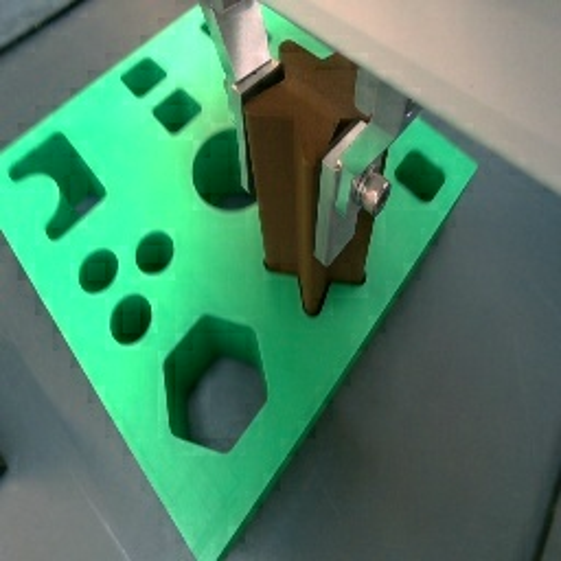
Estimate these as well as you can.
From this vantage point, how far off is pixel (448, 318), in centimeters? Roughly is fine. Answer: 24 cm.
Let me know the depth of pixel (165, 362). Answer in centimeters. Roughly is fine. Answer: About 17 cm.
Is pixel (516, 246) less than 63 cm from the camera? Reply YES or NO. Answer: YES
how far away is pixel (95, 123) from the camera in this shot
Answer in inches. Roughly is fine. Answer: Maybe 9 in.
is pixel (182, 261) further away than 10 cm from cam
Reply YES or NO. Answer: YES
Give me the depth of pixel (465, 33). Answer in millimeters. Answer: About 64 mm from the camera.
